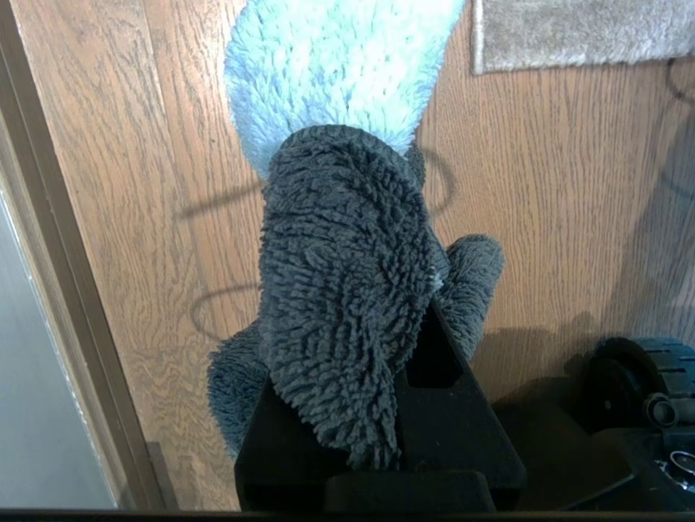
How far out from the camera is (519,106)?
455 millimetres

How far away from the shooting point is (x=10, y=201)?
1.270 feet

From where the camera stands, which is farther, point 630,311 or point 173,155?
point 630,311

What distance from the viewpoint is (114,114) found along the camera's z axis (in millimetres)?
433

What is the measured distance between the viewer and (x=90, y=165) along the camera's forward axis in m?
0.450

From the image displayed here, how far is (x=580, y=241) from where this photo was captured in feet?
1.686

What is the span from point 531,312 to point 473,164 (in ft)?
0.613

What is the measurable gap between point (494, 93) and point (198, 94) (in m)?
0.274

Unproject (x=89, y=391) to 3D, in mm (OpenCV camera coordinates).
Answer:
(-277, 140, 484)

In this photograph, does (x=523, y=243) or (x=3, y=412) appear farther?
(x=523, y=243)

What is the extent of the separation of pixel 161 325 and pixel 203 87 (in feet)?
0.874

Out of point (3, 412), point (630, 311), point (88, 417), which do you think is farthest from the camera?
point (630, 311)

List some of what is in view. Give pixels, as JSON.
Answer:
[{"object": "cloth", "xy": [342, 254]}]

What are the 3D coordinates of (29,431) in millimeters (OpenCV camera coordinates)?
(-290, 155, 406)

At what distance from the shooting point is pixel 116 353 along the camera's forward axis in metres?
0.539

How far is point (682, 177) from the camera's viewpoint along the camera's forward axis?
49.0 centimetres

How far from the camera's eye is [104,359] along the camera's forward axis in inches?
20.14

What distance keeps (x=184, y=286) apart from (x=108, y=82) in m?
0.215
